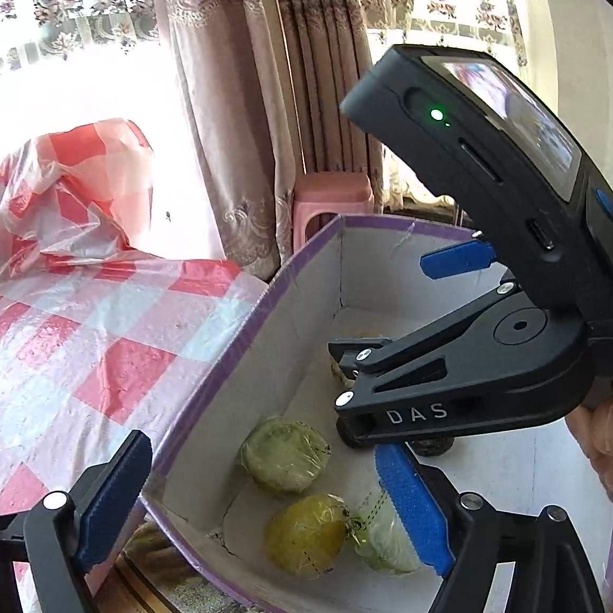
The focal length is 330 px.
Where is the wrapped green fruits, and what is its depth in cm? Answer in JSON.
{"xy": [283, 456], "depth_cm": 22.2}
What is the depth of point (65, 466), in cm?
15.1
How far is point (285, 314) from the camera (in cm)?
24.9
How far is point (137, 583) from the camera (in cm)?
12.5
